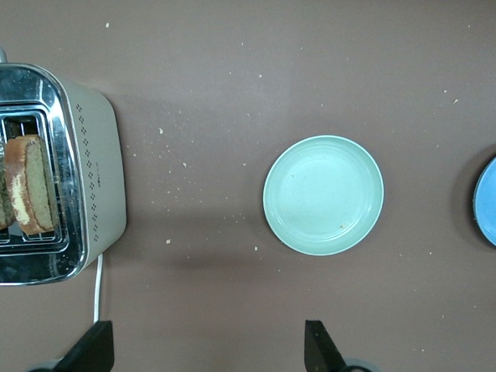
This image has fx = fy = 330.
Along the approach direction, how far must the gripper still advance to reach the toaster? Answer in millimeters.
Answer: 188 mm
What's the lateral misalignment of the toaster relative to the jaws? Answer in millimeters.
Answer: 219 mm left
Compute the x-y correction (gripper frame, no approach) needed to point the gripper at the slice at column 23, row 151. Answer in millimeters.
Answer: 190 mm left / 101 mm up
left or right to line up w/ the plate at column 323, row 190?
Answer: right
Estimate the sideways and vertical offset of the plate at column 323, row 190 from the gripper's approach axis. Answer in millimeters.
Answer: 166 mm right / 52 mm up
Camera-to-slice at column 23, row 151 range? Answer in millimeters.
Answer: 312 mm
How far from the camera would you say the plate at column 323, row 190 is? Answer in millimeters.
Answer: 543 mm
